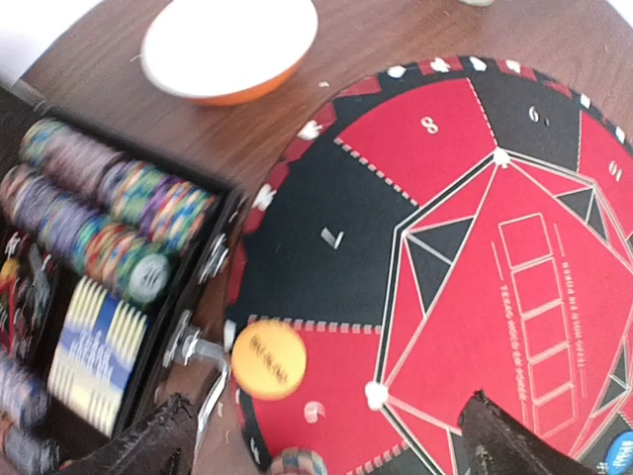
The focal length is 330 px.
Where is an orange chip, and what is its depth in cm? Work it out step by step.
Location: (267, 358)
Edge pixels: (231, 360), (306, 360)
Apparent size = 306 - 231 = 75 px
Physical size ~ 4.9 cm
Depth = focal length * physical size / apparent size = 330 * 4.9 / 75 = 21.6 cm
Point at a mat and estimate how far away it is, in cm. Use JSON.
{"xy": [554, 297], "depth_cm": 22.2}
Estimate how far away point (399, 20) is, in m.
0.254
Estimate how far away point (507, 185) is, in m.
0.233
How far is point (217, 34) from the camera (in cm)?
19.5
